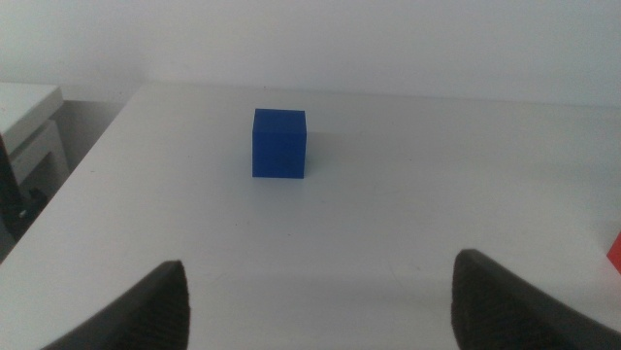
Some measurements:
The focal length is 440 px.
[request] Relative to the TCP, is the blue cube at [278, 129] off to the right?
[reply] No.
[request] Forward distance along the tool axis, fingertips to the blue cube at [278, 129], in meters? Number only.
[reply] 0.301
